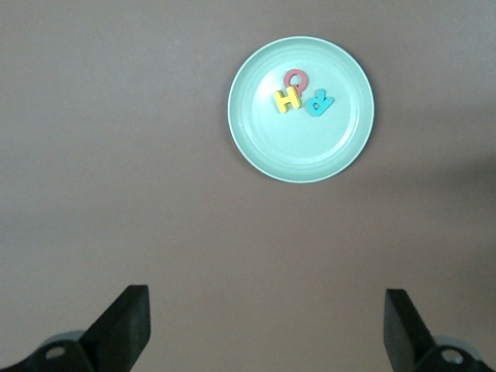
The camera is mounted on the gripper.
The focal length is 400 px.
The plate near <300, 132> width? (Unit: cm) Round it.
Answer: 20 cm.
